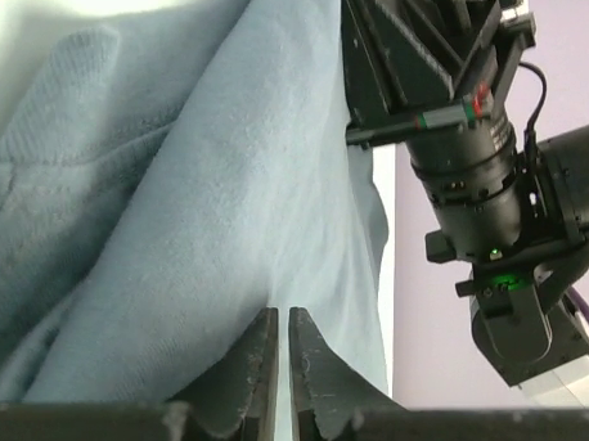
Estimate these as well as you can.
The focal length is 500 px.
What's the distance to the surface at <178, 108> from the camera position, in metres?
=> 0.150 m.
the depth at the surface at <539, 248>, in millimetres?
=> 299 mm.
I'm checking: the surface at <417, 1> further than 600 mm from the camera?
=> Nope.
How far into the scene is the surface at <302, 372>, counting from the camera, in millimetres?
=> 91 mm.
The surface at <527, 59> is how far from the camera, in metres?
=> 0.619 m.
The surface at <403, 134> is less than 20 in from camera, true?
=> Yep.
